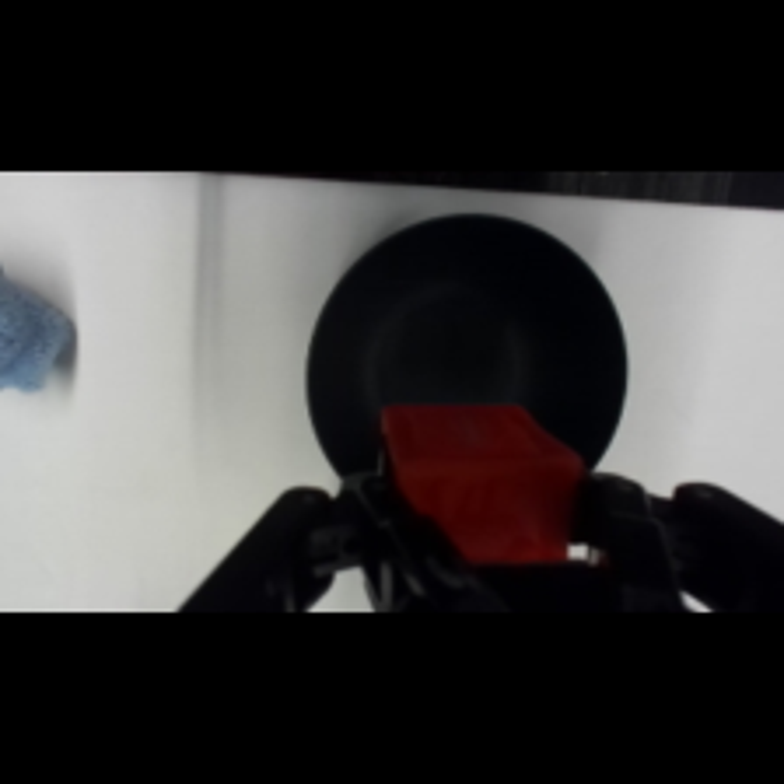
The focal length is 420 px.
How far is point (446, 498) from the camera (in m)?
0.116
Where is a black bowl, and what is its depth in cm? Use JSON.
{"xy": [470, 313], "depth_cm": 28.0}
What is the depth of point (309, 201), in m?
0.273
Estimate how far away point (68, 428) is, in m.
0.288
